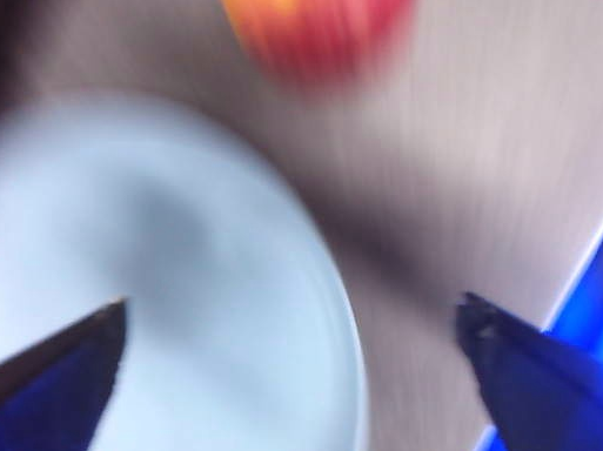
Question: The white plate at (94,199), left or right of the fingertips, and how much?
(a) right by 92 millimeters
(b) left by 92 millimeters
Answer: b

Question: Robot, how far forward along the tool axis is the white plate from your fingertips?
(a) 117 millimeters
(b) 54 millimeters
Answer: a

